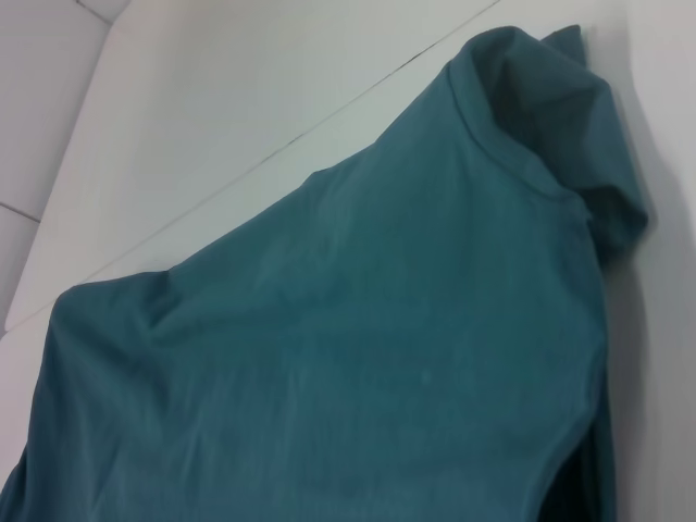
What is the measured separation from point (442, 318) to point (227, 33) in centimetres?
50.8

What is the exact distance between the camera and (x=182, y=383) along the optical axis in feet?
1.453

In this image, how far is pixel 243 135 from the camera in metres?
0.555

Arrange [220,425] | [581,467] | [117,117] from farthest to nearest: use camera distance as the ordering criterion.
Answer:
1. [117,117]
2. [220,425]
3. [581,467]

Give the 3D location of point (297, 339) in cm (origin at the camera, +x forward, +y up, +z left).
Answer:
(36.9, -4.2, 3.2)

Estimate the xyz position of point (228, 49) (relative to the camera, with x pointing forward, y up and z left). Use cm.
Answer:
(67.1, 21.8, 12.7)

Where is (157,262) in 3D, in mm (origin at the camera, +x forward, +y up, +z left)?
(576, 1, 172)

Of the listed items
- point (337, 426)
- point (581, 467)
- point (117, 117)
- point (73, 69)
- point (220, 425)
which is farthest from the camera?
point (73, 69)

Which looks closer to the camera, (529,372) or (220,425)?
(529,372)

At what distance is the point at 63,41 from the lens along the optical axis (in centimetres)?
106.8

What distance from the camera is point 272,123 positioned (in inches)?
20.51

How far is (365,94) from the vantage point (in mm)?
434

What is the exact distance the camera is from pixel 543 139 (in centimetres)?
28.7

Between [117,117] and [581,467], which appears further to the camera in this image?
[117,117]

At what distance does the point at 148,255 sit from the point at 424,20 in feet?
1.078

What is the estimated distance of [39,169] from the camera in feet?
3.277

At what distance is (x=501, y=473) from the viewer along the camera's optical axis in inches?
9.40

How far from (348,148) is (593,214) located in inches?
7.74

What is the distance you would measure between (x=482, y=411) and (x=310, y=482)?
101 mm

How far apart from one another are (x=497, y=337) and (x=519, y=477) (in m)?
0.057

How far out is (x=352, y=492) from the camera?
0.289m

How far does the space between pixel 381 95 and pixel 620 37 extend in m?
0.161

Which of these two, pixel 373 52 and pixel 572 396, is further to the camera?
pixel 373 52
